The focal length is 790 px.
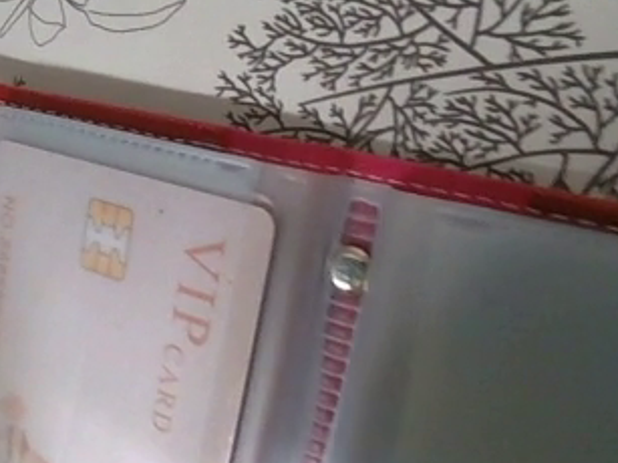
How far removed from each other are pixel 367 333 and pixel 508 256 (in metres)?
0.022

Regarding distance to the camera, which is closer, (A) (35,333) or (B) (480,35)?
(B) (480,35)

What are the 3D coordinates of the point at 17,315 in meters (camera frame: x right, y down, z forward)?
(-0.053, 0.015, 0.137)

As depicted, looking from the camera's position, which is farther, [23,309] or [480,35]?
[23,309]

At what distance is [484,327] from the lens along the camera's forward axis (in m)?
0.104

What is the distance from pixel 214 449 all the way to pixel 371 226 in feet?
0.142

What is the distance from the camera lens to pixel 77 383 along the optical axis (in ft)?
0.435

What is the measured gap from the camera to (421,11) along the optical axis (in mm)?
107

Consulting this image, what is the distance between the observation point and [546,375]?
0.101 meters

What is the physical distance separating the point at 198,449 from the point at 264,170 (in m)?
0.045

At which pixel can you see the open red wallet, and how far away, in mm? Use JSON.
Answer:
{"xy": [552, 421], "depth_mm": 101}

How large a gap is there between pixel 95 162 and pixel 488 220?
0.063 m

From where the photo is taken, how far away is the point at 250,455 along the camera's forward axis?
11.9cm

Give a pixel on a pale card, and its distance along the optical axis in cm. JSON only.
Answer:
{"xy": [119, 361], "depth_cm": 12.8}

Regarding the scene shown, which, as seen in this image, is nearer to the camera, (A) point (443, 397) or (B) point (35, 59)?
(A) point (443, 397)

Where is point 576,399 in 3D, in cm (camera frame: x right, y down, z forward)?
(3.2, 2.0, 10.0)

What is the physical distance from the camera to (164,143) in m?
0.122

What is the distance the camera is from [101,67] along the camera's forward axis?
130 mm

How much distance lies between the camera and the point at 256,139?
0.117 metres
